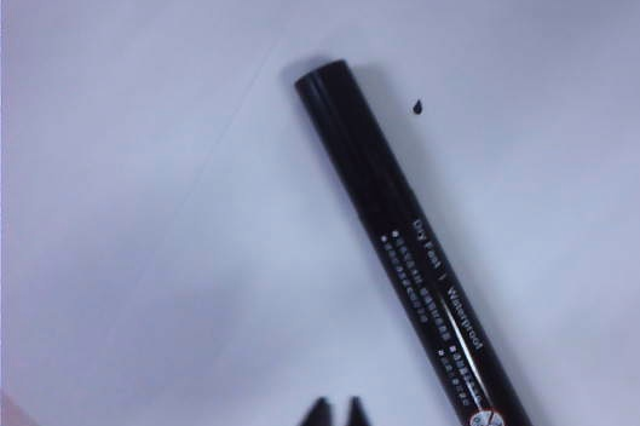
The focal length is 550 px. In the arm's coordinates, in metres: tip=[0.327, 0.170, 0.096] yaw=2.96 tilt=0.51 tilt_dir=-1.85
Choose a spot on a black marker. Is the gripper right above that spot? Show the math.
Black marker: pixel (479, 391)
Where the gripper would land: (354, 312)
Offset right in the image ≈ 0.032 m
Offset up in the image ≈ -0.016 m
Image right, in the arm's axes = (cos(yaw), sin(yaw)) = (cos(2.96), sin(2.96)) = (-0.984, 0.181)
Image up, in the arm's axes = (-sin(yaw), cos(yaw)) = (-0.181, -0.984)
Move = offset right × image right + offset up × image up = 0.032 × (-0.984, 0.181) + (-0.016) × (-0.181, -0.984) = (-0.029, 0.022) m
Target = tip + move = (0.327, 0.170) + (-0.029, 0.022) = (0.298, 0.192) m
Distance to move = √((-0.029)² + 0.022²) = 0.036 m
Lined up (within 0.02 m)? 0.036 ≥ 0.02, so no
